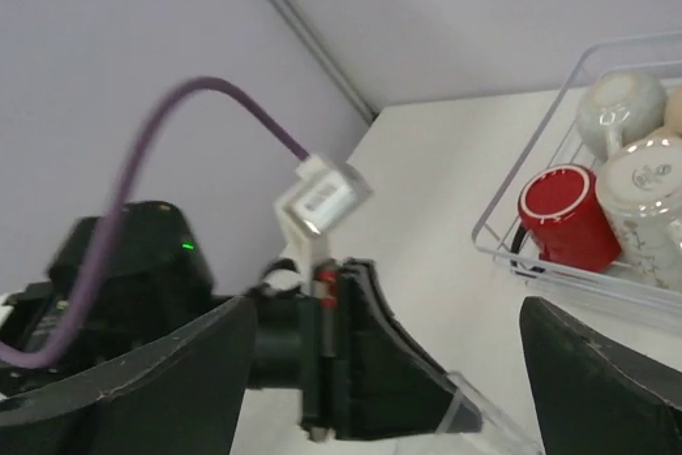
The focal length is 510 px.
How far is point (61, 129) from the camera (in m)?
0.735
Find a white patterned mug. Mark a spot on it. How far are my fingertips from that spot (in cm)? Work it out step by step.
Where the fingertips would meet: at (387, 306), depth ≈ 14.9 cm
White patterned mug: at (656, 187), depth ≈ 39.9 cm
Ahead = object depth − fingertip depth = 39.9 − 14.9 = 25.0 cm
Right of the fingertips ≈ 20.5 cm
Down from the fingertips ≈ -5.9 cm
Distance = √(ahead² + right² + down²) = √(25.0² + 20.5² + (-5.9)²) = 32.9 cm
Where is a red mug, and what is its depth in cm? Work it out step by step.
Location: (561, 213)
Opposite edges: (548, 170), (582, 268)
Span in the image = √((582 − 548)² + (268 − 170)²) = 104 px
True span ≈ 10.6 cm
Depth = focal length × true span / span in the image = 510 × 10.6 / 104 = 52.0 cm
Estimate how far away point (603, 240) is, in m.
0.499
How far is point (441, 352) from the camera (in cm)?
59.7
